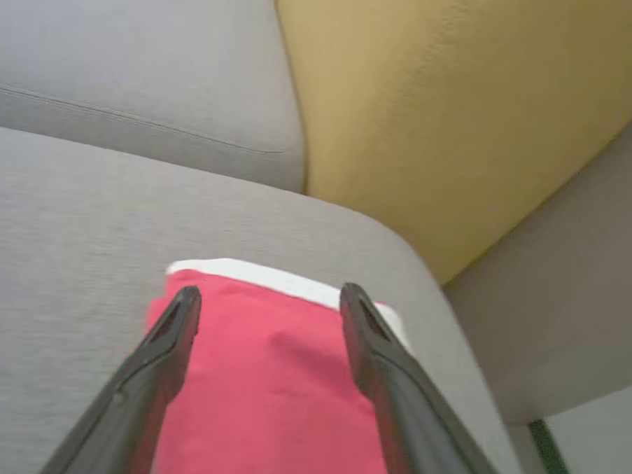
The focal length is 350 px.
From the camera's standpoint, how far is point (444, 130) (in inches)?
16.54

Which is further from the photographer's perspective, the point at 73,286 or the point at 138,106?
the point at 138,106

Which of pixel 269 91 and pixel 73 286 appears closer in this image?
pixel 73 286

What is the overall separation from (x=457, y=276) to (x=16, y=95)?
690 millimetres

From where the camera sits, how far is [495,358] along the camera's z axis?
57.3 centimetres

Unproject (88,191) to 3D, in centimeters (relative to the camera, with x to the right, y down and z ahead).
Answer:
(-17.4, -3.6, 24.5)

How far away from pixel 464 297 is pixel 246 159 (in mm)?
437

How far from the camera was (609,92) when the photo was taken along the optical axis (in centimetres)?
42.3

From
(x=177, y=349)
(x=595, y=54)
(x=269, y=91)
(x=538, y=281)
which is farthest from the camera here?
(x=269, y=91)

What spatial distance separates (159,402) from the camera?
6.9 cm

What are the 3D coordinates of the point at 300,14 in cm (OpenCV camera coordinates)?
(-3.6, -46.9, 76.4)

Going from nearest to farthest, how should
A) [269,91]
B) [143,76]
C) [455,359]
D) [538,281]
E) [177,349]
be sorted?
[177,349] → [455,359] → [143,76] → [538,281] → [269,91]

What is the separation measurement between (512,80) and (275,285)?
1.124ft

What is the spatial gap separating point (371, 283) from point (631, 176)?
369 millimetres

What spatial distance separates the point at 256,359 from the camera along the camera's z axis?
15.7cm

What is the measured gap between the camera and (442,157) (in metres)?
0.442

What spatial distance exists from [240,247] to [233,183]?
0.317 ft

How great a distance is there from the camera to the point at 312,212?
367mm

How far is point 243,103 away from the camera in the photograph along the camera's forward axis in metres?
0.511

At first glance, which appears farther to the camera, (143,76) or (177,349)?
(143,76)

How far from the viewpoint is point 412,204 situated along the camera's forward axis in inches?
19.17

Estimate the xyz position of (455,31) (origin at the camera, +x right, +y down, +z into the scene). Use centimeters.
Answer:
(13.2, -19.7, 36.7)

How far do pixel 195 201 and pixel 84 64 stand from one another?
11.24 inches
